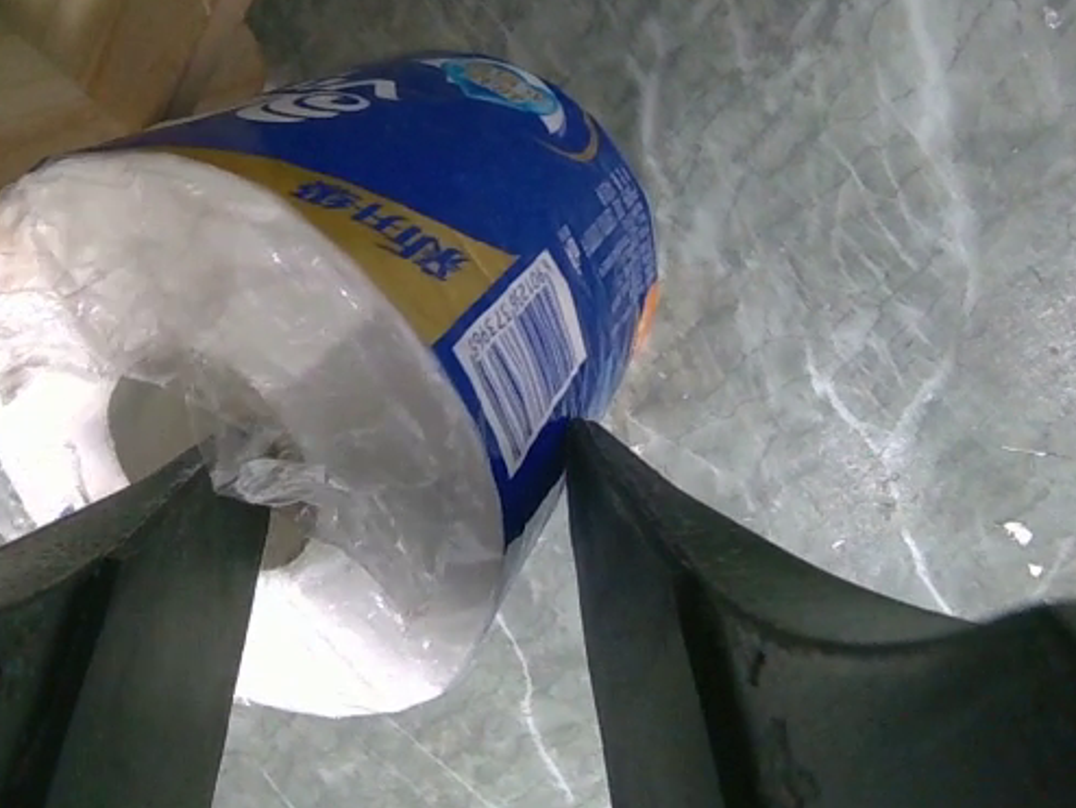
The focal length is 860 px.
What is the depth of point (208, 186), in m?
0.112
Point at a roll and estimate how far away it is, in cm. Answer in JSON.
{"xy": [356, 284], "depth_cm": 11.0}
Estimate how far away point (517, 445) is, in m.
0.124
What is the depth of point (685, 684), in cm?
7.8
